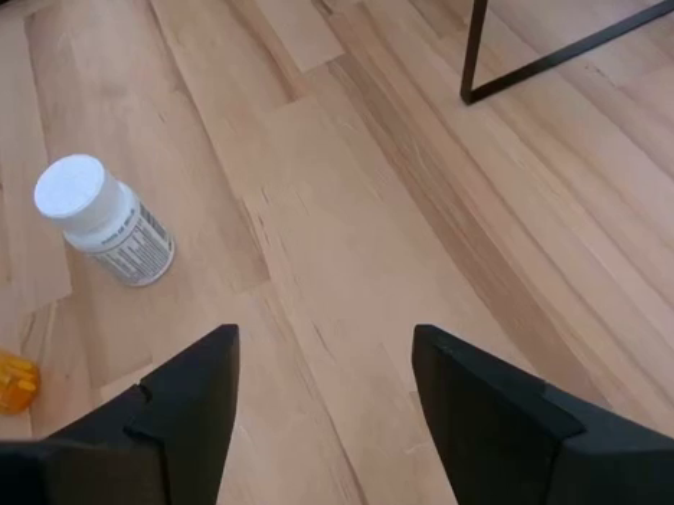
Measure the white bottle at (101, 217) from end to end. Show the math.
Actual span ≈ 9.9 cm
Edges: (50, 166), (159, 275)
Span in the image = √((159 − 50)² + (275 − 166)²) = 154 px
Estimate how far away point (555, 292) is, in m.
0.279
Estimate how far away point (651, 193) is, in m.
0.292
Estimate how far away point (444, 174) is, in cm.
32.7
